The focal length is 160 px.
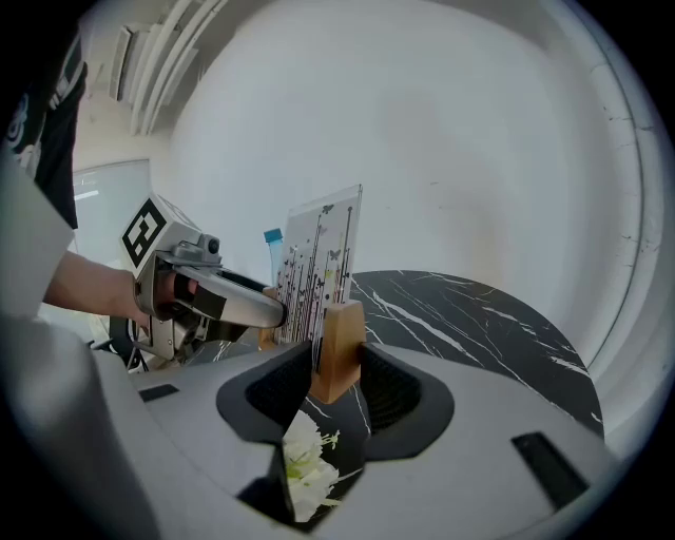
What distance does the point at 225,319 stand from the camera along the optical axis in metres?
0.107

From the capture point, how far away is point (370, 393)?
91 millimetres

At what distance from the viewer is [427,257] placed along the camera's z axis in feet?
1.620

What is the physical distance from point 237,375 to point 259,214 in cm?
86.3

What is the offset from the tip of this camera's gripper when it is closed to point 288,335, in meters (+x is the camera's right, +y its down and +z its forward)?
(-0.033, 0.003, 0.015)

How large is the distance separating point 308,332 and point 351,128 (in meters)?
0.636

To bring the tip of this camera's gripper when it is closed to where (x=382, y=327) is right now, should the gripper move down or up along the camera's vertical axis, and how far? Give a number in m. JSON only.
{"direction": "down", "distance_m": 0.068}

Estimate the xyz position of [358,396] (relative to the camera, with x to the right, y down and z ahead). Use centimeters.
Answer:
(2.7, 17.2, 17.9)

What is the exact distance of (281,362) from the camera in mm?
77

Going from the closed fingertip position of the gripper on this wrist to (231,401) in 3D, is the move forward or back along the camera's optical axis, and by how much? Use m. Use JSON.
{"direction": "back", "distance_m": 0.064}

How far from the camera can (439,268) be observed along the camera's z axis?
482mm

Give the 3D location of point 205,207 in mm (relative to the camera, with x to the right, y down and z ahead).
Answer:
(-1085, -496, 1037)

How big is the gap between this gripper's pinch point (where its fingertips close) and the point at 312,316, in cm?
2.2

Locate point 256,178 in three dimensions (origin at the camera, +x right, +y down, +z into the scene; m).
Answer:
(-0.412, -0.455, 0.701)

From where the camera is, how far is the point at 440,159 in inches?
14.73

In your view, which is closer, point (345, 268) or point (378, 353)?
point (378, 353)

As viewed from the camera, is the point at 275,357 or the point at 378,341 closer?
the point at 275,357

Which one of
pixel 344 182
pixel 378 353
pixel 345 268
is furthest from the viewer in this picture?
pixel 344 182

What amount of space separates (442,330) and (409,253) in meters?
0.319

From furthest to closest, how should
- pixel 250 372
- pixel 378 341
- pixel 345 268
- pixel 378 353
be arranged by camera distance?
pixel 378 341, pixel 345 268, pixel 378 353, pixel 250 372

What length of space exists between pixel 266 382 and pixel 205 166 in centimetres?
153.8

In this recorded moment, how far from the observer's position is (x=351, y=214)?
11.4 centimetres

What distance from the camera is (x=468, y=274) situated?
0.439 metres

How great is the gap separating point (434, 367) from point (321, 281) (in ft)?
0.291

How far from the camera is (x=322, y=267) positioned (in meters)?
0.118

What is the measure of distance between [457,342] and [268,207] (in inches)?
33.79

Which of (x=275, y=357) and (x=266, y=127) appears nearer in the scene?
(x=275, y=357)
